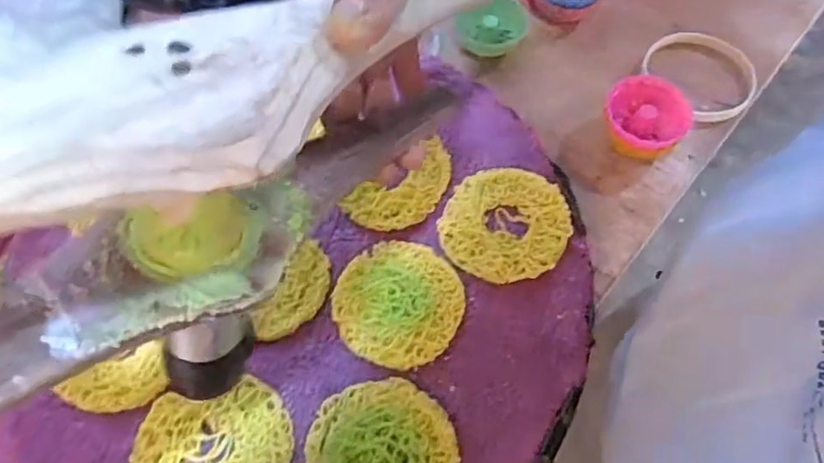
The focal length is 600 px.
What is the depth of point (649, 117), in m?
0.445
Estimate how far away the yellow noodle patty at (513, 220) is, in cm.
38.7
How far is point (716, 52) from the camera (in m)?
0.496
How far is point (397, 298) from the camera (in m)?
0.363
